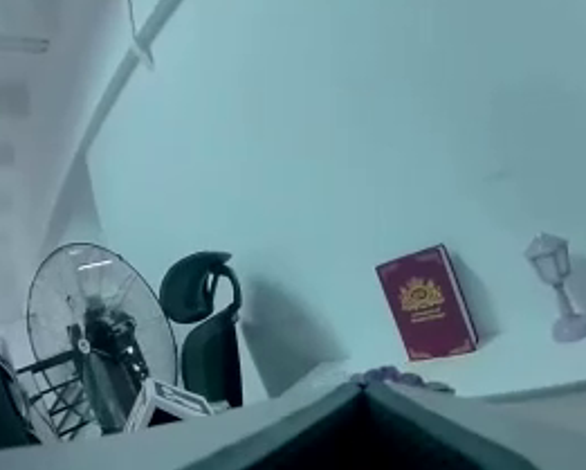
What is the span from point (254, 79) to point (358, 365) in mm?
811

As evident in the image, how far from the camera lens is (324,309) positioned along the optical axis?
0.884 m

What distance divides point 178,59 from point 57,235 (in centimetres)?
255.4

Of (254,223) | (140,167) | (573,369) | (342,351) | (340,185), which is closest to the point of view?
(573,369)

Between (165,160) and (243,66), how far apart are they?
546 millimetres

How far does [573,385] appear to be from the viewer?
11.96 inches

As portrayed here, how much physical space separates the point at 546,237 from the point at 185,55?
122.5cm

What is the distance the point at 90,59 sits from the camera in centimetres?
162.8

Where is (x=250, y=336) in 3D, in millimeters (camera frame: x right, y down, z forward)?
(-145, 333, 1128)

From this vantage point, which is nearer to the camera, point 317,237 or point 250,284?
point 317,237

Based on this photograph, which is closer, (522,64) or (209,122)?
(522,64)

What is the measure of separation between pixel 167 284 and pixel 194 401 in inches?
20.73

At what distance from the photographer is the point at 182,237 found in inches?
50.96

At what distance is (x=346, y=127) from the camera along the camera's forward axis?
2.402ft

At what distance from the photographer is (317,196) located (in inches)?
32.55

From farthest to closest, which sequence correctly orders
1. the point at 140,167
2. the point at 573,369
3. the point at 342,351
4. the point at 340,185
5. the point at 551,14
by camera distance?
the point at 140,167, the point at 342,351, the point at 340,185, the point at 551,14, the point at 573,369

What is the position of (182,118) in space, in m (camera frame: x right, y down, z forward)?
(-0.402, -0.405, 1.171)

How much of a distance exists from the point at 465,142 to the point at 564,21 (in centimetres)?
29.0

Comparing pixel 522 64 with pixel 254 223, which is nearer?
pixel 522 64

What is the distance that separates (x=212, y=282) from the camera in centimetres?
87.7

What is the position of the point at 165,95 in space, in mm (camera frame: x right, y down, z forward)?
(-505, -517, 1235)

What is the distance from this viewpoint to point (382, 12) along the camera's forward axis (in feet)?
2.024

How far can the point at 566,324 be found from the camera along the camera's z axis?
0.438 m
